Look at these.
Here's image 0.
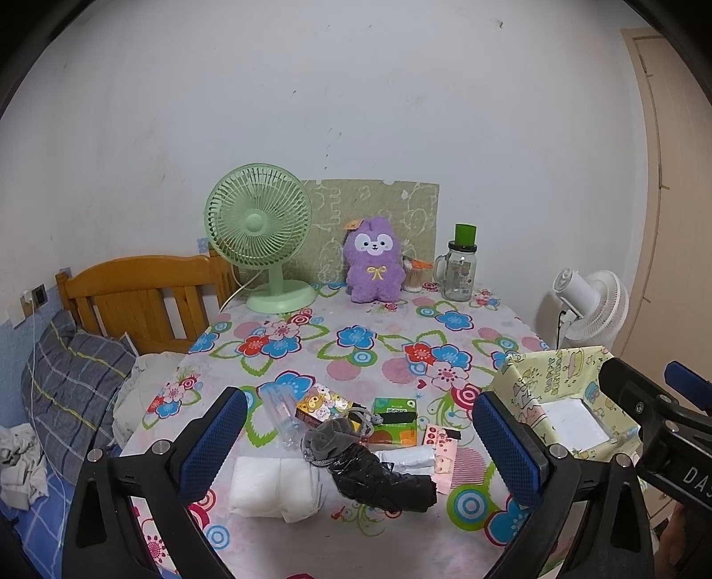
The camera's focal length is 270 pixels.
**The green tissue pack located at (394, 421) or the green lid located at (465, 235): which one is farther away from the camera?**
The green lid

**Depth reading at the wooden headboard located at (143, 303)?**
71.9cm

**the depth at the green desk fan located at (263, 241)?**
48.7cm

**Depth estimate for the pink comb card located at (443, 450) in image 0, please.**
26.9cm

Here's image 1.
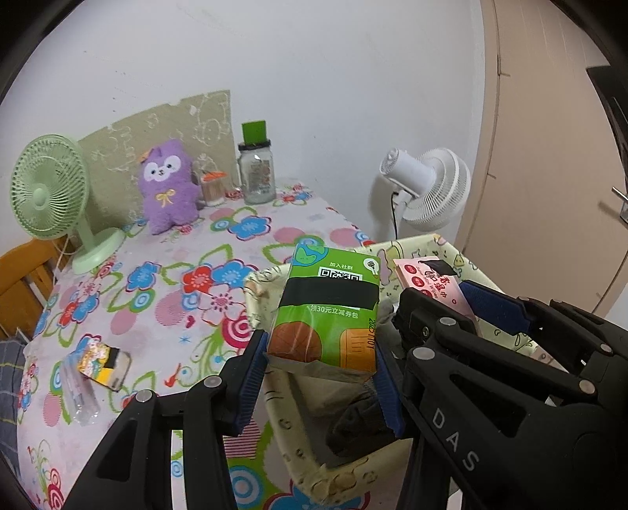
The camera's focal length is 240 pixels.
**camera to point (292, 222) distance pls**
45.1cm

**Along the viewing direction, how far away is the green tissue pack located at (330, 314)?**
11.2cm

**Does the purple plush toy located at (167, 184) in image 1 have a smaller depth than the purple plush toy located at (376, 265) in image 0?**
Yes

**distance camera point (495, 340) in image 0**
49.2cm

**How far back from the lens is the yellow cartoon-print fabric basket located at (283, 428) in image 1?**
9.7cm

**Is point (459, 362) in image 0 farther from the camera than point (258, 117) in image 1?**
No

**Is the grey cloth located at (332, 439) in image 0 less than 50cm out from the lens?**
Yes

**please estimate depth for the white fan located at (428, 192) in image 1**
63.9cm

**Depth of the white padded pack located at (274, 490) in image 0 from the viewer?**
21.0cm

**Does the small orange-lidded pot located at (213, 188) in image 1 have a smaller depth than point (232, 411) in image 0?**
No

